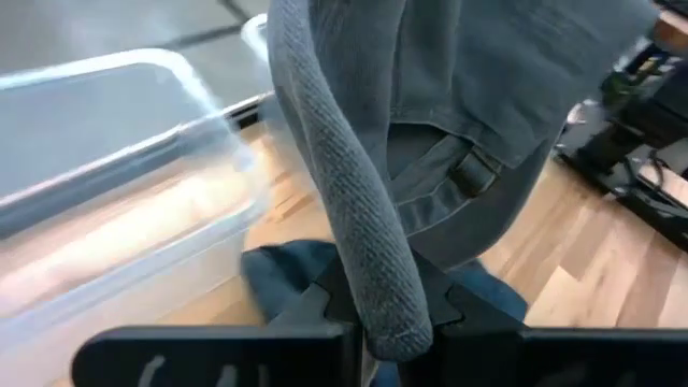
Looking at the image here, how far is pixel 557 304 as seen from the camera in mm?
435

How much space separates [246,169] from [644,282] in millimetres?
569

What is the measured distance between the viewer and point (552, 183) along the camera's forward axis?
0.565m

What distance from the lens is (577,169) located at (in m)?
0.592

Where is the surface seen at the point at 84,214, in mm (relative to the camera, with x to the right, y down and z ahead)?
(-269, 18, 353)

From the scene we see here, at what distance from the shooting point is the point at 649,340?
36 mm

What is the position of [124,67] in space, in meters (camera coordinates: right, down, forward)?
(-0.182, -0.106, 0.281)

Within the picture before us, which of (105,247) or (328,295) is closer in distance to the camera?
(328,295)

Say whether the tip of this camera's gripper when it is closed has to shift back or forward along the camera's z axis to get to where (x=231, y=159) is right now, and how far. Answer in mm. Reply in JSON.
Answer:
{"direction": "forward", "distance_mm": 164}

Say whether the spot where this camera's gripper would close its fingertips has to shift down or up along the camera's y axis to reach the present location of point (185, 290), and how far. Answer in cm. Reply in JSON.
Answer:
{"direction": "down", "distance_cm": 6.8}

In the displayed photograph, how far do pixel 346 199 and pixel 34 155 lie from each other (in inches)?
14.22

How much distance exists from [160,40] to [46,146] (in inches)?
68.47

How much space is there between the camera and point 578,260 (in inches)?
19.05

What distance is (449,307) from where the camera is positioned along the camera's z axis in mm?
65

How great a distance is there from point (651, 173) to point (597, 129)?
117 mm

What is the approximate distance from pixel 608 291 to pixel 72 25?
2246 mm

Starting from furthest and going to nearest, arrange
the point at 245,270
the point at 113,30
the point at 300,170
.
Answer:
the point at 113,30
the point at 300,170
the point at 245,270

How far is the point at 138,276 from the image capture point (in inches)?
7.96

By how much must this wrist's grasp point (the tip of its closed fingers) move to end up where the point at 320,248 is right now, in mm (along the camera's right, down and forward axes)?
(-37, 35, 258)

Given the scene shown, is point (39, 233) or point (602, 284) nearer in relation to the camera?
point (39, 233)

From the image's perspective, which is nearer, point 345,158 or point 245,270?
point 345,158

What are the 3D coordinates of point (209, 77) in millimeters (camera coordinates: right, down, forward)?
(-648, -563, 1634)

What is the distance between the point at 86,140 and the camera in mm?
321

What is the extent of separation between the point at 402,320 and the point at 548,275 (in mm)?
478

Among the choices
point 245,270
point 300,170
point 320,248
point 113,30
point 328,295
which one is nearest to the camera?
point 328,295

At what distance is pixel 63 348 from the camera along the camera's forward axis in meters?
0.268

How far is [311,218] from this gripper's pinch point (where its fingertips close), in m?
0.313
